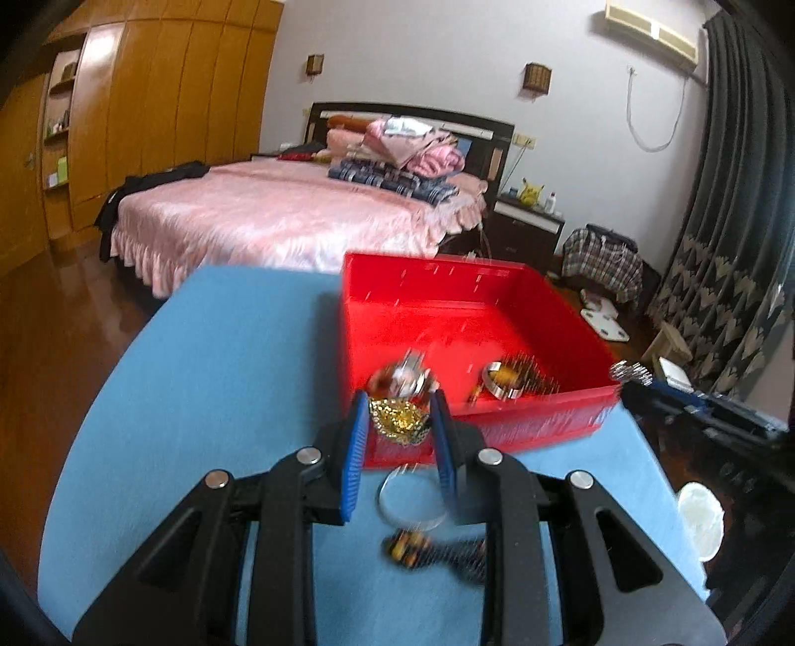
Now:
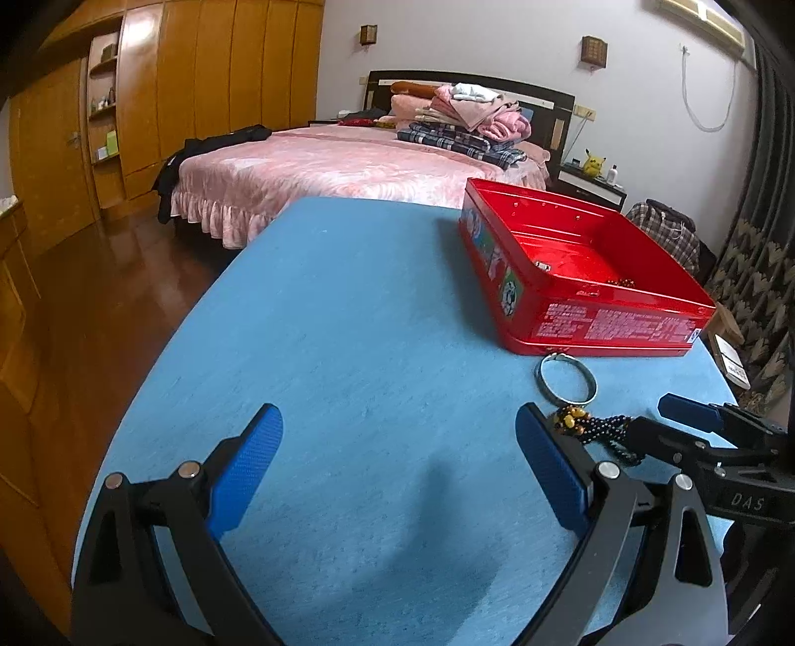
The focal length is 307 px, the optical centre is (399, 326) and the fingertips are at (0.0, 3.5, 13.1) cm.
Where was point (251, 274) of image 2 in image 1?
[144, 357]
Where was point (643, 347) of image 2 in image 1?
[528, 444]
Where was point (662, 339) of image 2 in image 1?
[553, 432]
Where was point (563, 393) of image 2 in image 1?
[407, 513]
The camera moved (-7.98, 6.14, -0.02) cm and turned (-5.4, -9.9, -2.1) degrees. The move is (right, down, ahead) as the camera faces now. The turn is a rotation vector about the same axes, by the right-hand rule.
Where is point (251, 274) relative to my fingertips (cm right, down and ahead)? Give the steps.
In image 1: (144, 357)
Lens distortion: too large to triangulate
Estimated depth: about 26.0 cm
Right of the camera: about -13.9 cm
Down from the camera: about -4.9 cm
From the fingertips = (right, down, depth) - fingertips = (-13.9, -4.9, 26.0) - (0.0, 3.5, 13.1) = (-13.9, -8.4, 12.9) cm
Between the fingers? no
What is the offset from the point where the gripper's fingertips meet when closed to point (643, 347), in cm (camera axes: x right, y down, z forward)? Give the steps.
In image 1: (528, 444)
Lens distortion: too large to triangulate
Estimated depth: about 20.6 cm
Right of the camera: about 21.6 cm
Down from the camera: about 1.8 cm
From the fingertips = (right, down, depth) - fingertips = (21.6, 1.8, 20.6) - (0.0, 3.5, 13.1) = (21.6, -1.7, 7.5) cm
Between the fingers? no
